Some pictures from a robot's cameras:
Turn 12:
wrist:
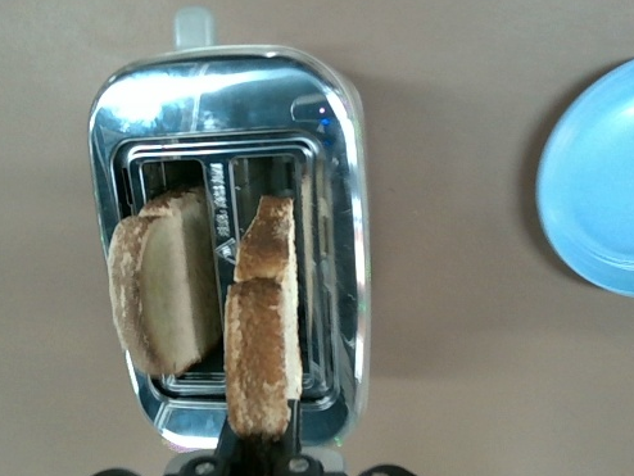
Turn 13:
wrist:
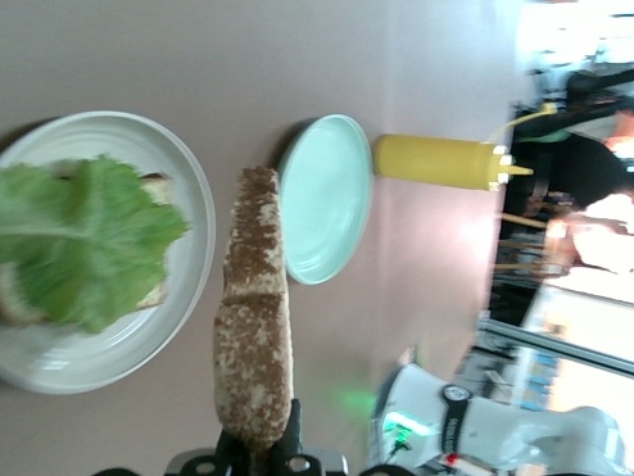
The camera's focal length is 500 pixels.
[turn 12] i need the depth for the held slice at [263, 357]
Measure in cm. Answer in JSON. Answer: {"answer_cm": 13.5}
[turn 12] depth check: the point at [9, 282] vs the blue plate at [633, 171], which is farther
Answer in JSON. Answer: {"answer": "point at [9, 282]"}
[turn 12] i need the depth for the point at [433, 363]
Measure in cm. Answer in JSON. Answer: {"answer_cm": 49.2}
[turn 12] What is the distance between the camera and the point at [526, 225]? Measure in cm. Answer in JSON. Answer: {"answer_cm": 44.3}
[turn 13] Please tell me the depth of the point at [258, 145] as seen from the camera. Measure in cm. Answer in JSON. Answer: {"answer_cm": 50.8}
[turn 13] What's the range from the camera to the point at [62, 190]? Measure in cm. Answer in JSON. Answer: {"answer_cm": 29.6}
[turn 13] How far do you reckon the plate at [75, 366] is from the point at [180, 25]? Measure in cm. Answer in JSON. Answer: {"answer_cm": 27.6}
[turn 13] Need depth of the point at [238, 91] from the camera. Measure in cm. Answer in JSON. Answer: {"answer_cm": 46.7}
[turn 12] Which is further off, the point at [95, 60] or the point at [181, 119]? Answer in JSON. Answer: {"answer": "point at [95, 60]"}
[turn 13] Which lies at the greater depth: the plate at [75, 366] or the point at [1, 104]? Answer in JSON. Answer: {"answer": "plate at [75, 366]"}
